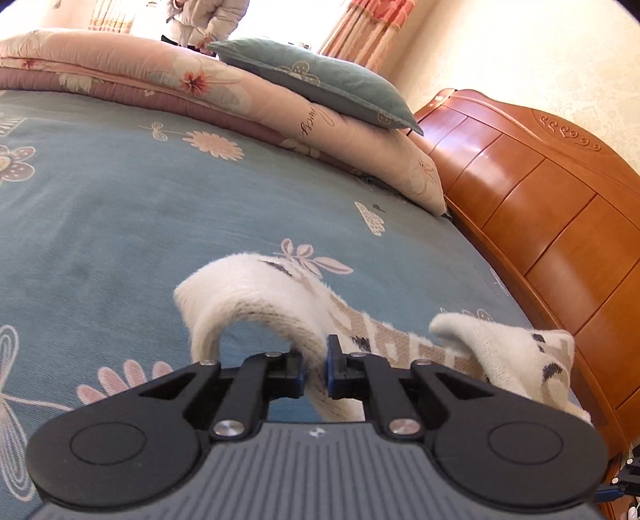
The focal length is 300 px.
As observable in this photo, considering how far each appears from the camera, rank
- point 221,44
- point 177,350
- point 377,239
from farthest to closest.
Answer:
point 221,44, point 377,239, point 177,350

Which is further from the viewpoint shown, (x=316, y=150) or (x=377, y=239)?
(x=316, y=150)

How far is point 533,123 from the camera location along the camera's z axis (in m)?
0.856

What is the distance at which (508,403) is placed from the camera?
0.200 feet

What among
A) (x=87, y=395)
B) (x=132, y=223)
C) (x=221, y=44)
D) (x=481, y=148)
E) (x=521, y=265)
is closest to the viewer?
(x=87, y=395)

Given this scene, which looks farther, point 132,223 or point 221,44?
point 221,44

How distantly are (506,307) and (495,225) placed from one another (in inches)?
13.91

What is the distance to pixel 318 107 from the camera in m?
0.754

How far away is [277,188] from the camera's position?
0.554m

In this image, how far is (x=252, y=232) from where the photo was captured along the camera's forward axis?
0.406 m

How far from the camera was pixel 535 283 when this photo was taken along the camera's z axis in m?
0.717

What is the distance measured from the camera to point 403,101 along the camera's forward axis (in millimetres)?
831

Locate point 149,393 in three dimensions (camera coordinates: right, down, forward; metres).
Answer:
(-0.048, 0.035, 0.071)

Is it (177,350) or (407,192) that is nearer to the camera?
(177,350)

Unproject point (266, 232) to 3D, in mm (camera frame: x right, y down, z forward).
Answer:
(-73, -55, 422)

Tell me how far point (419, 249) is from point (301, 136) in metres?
0.430

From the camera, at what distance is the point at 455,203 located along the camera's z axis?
1070mm

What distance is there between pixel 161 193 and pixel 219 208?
0.296ft

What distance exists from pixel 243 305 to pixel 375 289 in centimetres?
34.6

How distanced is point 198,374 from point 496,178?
3.819 feet

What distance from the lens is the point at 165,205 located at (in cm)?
35.8

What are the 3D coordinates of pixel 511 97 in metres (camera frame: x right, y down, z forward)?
(0.922, -0.824, 1.011)

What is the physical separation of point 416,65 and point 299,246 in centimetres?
211.1
